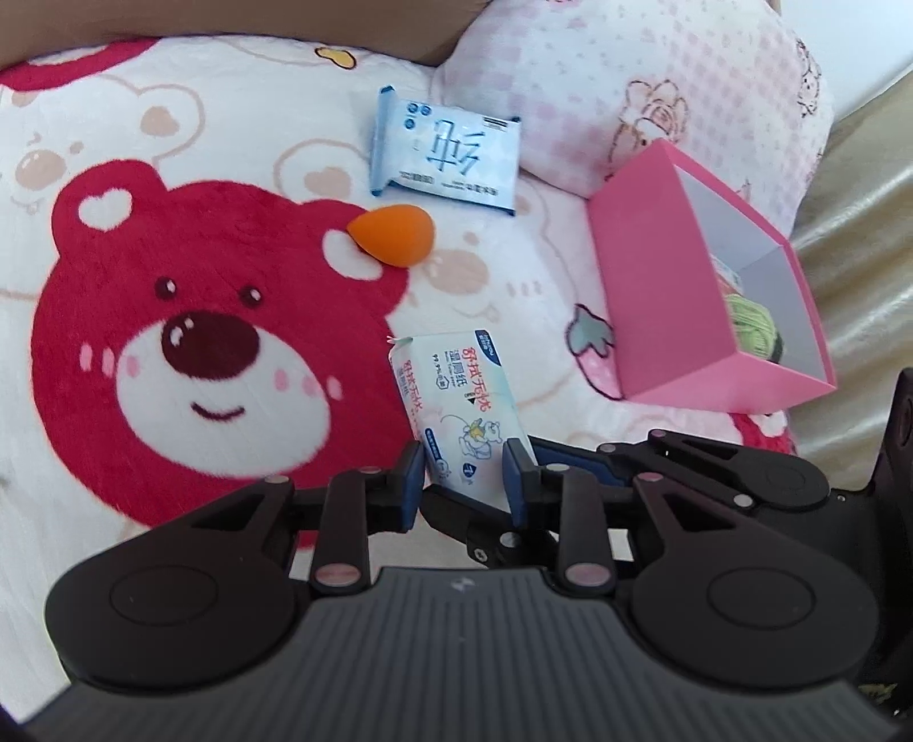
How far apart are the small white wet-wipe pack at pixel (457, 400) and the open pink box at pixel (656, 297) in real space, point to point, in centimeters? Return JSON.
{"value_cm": 20.7}

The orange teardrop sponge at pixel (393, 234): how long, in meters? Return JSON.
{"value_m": 0.053}

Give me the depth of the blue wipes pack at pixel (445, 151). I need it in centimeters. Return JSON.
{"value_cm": 28.5}

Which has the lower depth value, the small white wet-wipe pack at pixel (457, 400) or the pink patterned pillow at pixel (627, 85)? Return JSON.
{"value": "small white wet-wipe pack"}

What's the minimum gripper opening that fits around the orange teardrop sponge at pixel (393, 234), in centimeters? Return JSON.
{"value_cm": 3.7}

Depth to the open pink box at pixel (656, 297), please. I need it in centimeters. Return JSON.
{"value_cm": 29.3}

